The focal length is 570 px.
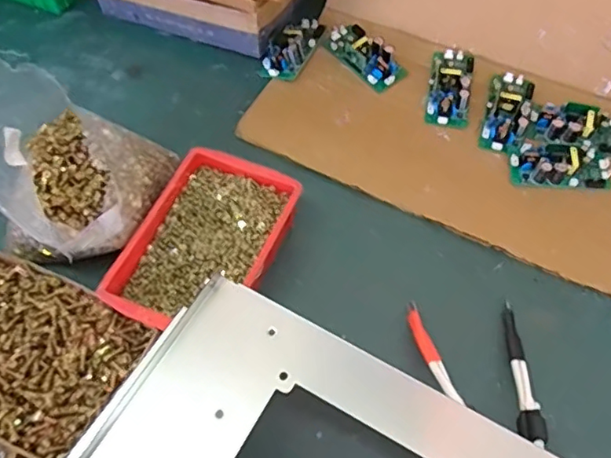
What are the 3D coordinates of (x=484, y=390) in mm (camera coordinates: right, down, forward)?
(174, 157, 547)

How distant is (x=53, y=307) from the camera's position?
55.8cm

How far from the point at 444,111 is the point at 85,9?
0.53 m

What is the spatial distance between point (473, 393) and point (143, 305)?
0.33 m

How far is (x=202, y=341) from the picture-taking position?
16.70 inches

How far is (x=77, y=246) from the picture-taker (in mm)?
537

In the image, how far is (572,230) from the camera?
63.6 centimetres

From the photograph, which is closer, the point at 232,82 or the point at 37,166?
the point at 37,166

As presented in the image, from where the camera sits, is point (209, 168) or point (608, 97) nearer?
point (209, 168)

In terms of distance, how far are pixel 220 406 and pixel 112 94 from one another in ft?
1.63

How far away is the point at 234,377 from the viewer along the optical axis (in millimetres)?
413

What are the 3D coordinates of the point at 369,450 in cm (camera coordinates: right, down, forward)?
(5.9, 20.4, 52.5)

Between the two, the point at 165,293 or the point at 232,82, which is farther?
the point at 232,82

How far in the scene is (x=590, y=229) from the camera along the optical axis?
0.64m

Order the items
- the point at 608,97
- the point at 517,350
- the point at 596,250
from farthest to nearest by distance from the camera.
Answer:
the point at 608,97 > the point at 596,250 > the point at 517,350

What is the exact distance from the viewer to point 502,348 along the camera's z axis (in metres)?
0.57

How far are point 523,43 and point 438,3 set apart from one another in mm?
125

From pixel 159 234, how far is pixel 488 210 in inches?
14.49

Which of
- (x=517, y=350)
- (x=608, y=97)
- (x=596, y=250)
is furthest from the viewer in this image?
(x=608, y=97)

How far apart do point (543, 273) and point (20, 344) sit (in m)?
0.53

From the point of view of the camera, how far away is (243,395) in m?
0.41

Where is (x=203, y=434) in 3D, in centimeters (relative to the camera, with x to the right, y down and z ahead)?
(-7.0, 14.0, 39.5)

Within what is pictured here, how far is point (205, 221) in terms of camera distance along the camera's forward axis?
1.991ft
